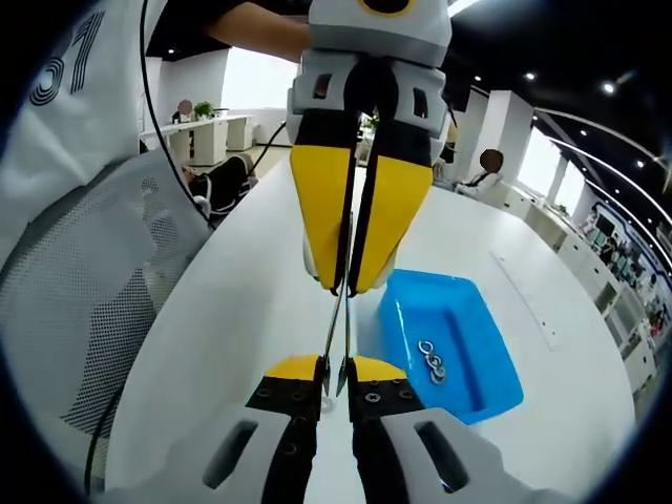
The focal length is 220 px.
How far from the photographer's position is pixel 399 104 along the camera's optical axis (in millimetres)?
78

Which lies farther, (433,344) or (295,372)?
(433,344)

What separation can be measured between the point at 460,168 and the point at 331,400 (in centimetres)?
477.8

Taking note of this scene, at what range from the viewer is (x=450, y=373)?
19.2cm

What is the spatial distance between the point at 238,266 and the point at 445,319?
277 millimetres

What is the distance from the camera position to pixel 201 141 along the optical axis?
8.335 feet

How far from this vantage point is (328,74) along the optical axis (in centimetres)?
8.0

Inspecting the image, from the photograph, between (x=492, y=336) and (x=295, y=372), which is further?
(x=492, y=336)

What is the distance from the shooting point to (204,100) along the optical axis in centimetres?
314.4

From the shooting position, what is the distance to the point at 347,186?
6.9 centimetres

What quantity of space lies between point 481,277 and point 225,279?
421 millimetres

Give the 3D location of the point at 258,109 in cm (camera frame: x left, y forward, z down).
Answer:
(159.6, 352.1, -293.6)

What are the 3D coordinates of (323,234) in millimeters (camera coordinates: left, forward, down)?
(5, 68, -7)

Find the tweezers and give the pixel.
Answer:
[341,305]

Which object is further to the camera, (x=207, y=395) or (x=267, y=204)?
(x=267, y=204)

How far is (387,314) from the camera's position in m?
0.219

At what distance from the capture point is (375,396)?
2.74 inches

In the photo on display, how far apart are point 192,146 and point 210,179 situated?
9.278ft
